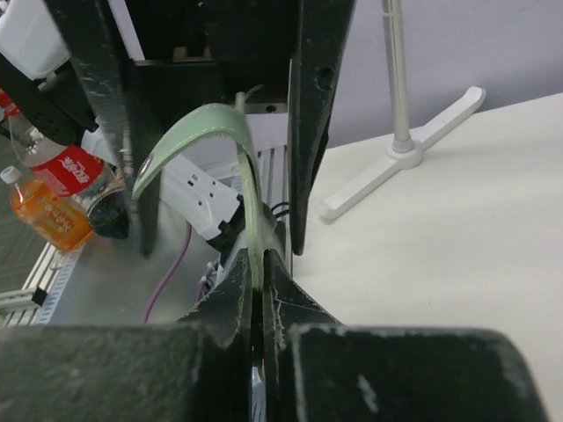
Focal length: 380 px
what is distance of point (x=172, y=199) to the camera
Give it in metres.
About 0.468 m

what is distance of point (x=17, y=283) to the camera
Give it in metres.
About 2.052 m

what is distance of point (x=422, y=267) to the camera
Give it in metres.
About 0.521 m

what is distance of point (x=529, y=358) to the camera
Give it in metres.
About 0.414 m

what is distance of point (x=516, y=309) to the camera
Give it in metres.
About 0.449 m

